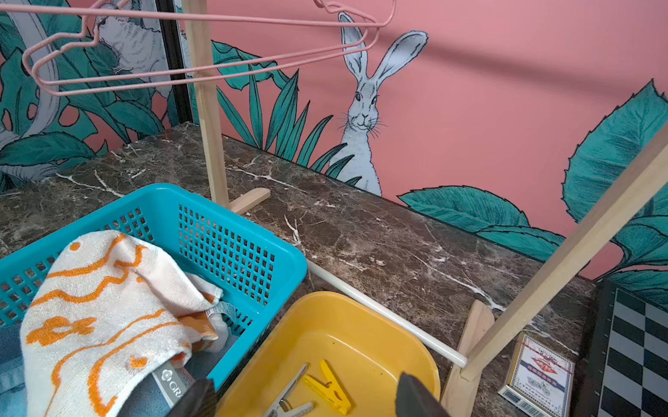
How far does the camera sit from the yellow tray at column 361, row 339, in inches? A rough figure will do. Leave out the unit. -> 13
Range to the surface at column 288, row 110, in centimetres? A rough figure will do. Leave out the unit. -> 69
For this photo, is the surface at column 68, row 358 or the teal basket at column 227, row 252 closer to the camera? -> surface at column 68, row 358
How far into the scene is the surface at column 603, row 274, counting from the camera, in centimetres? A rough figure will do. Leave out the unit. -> 56
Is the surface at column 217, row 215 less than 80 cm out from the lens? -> Yep.
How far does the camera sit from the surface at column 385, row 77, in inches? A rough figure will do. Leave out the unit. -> 22
